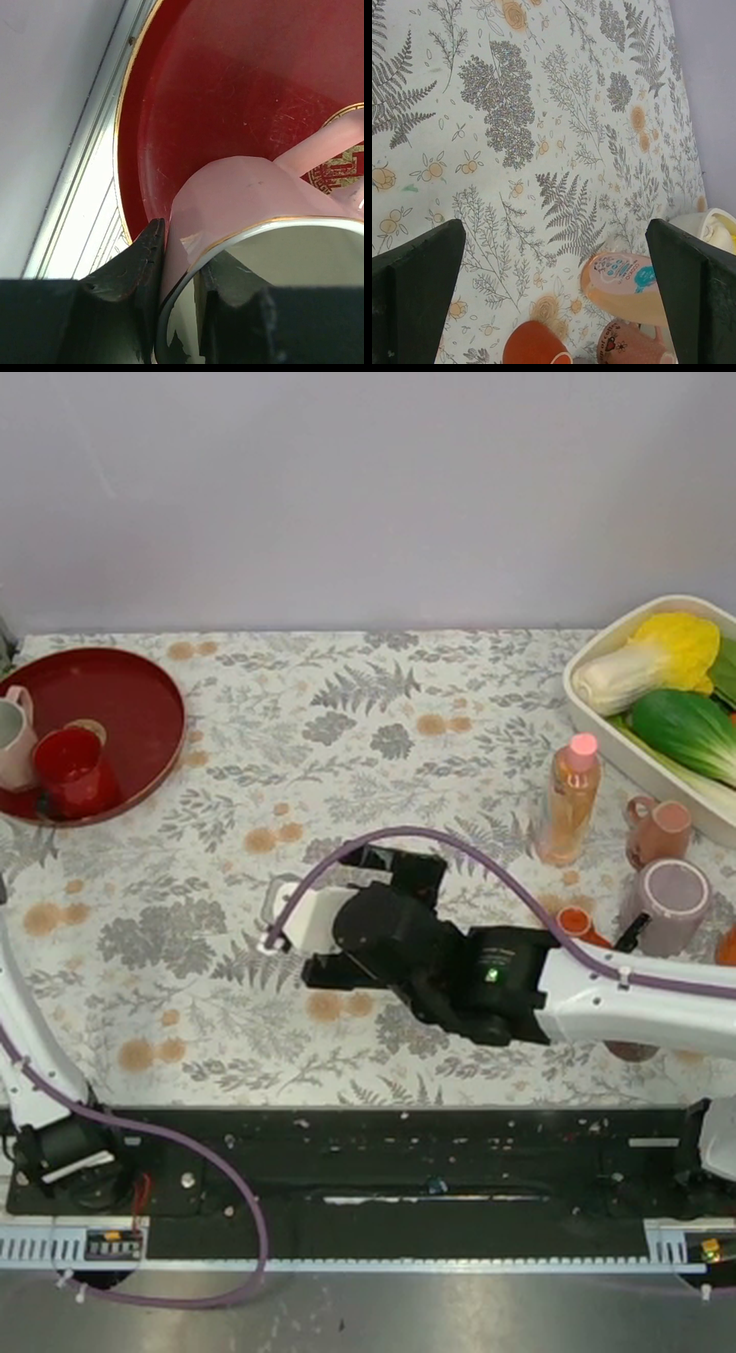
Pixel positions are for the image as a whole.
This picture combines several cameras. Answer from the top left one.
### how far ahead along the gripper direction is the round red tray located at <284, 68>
0.092 m.

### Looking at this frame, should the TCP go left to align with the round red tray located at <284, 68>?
no

